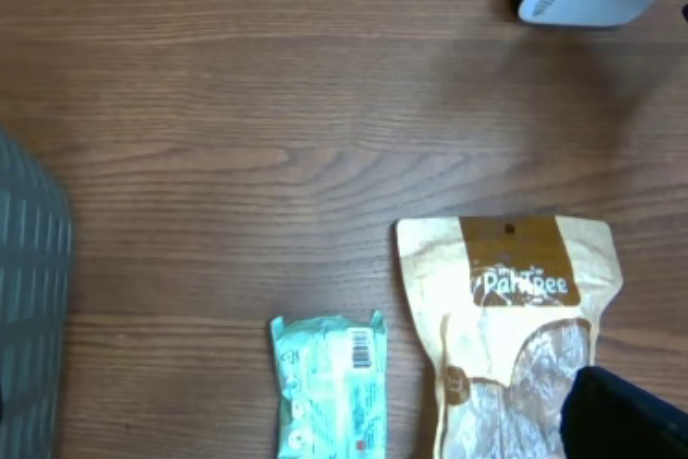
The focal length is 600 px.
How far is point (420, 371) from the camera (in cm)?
41.3
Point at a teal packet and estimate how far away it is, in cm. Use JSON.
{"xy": [330, 350], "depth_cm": 39.5}
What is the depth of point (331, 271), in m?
0.425
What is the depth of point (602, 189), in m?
0.433
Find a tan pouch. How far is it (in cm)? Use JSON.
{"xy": [515, 280], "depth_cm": 39.0}
